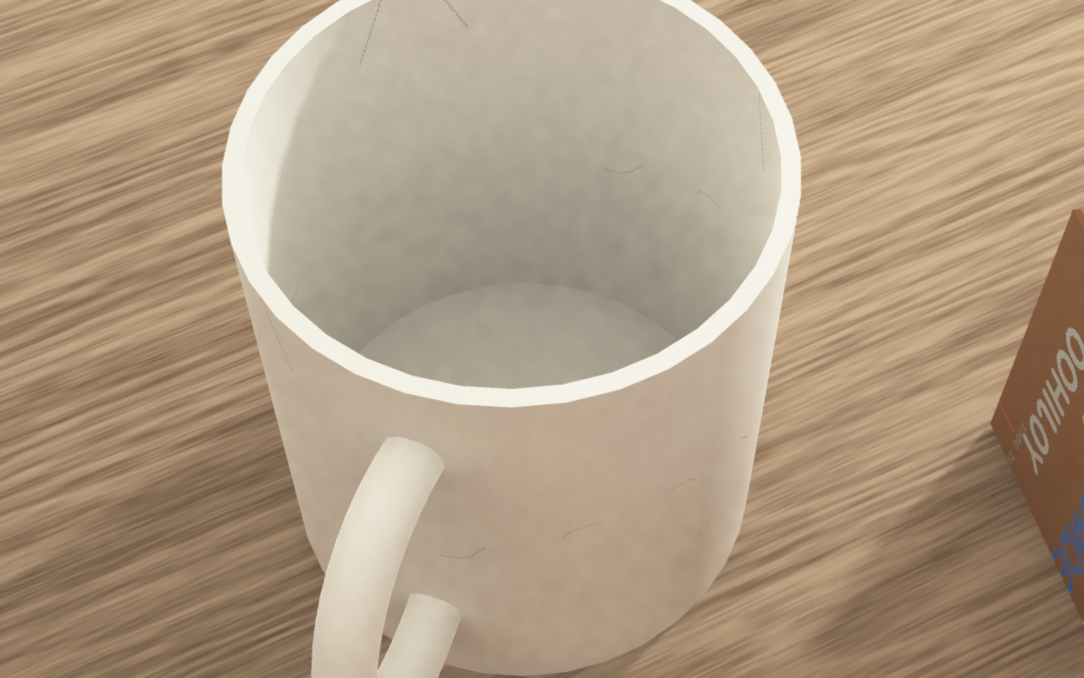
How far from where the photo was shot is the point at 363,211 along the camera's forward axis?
0.334m

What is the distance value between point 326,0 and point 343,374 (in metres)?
0.191

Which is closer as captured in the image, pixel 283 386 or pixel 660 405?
pixel 660 405

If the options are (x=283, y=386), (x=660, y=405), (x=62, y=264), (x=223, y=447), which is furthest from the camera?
(x=62, y=264)

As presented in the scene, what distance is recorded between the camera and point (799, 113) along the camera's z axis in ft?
1.329

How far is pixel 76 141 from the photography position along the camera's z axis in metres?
0.403

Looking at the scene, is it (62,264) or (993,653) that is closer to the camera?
(993,653)

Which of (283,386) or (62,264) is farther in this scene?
(62,264)

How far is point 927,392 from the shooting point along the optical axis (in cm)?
36.3

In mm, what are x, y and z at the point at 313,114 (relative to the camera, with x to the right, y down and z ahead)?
(-39, -38, 303)

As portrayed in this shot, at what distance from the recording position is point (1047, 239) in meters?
0.385

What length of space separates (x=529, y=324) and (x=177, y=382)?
0.074 m

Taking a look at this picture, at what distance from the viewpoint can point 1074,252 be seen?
30.3 centimetres

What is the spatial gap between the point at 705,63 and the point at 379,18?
55 mm

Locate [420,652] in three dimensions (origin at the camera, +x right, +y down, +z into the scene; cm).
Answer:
(-2.1, 5.3, 30.4)

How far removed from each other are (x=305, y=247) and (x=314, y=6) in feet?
0.401

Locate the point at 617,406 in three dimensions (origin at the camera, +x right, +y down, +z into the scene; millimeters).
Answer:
(11, 10, 256)

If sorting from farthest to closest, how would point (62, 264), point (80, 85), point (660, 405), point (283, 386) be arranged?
point (80, 85) > point (62, 264) > point (283, 386) > point (660, 405)

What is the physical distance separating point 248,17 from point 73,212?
67 millimetres

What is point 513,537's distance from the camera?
0.284 meters

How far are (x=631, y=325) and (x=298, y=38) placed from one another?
108 millimetres

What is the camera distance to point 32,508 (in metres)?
0.351

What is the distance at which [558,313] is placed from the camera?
37.0 centimetres
